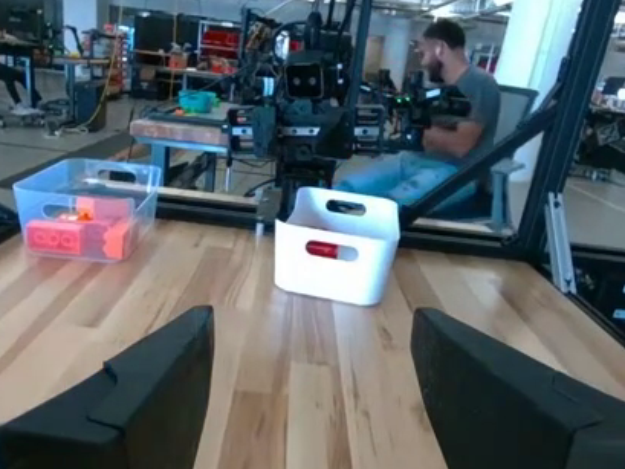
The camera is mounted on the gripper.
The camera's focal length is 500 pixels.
Quick one: depth of pixel x=453, y=445 (inches)?
Approx. 3.5in
How far off is pixel x=231, y=211 from whoever took this picture (inches)?
Approx. 32.0in
Looking at this photo, is pixel x=205, y=242 or pixel x=42, y=110 farther from where the picture was taken?
Pixel x=42, y=110
the depth at pixel x=142, y=358 (inches)?
Approx. 3.0in
Which is nearer to us in this shot, pixel x=379, y=207 or pixel x=22, y=203?
Pixel x=22, y=203
What distance is there between pixel x=379, y=207 and pixel x=205, y=242 (inches)?
Approx. 9.7in
